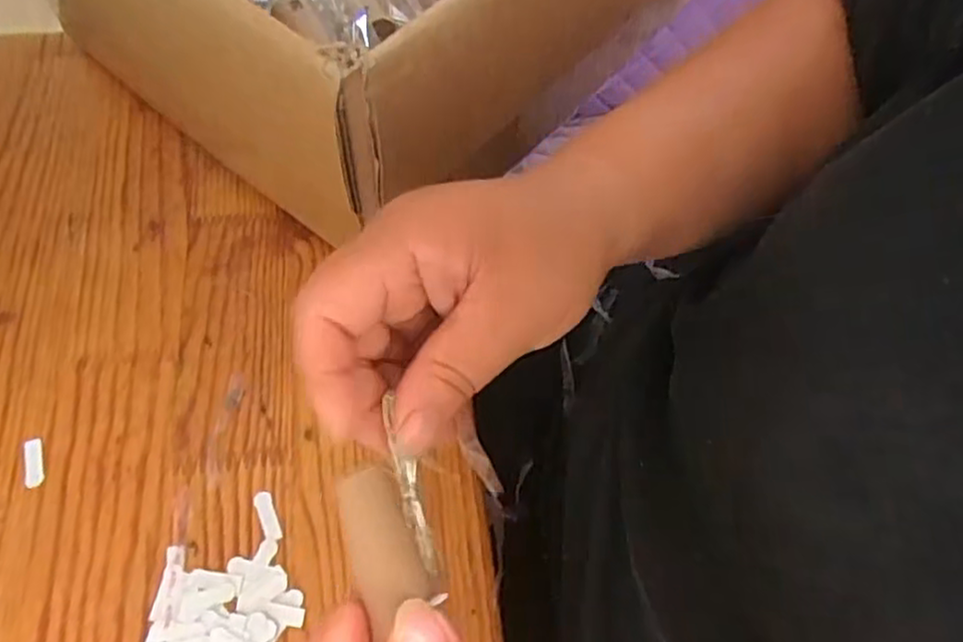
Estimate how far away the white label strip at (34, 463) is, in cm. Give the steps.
Opposite edges: (33, 438), (34, 489)
Actual span ≈ 2.4 cm
Span in pixels = √((34 - 33)² + (489 - 438)²) = 51 px
Focal length ≈ 700 px
Depth = focal length × actual span / span in pixels = 700 × 2.4 / 51 = 32.9 cm
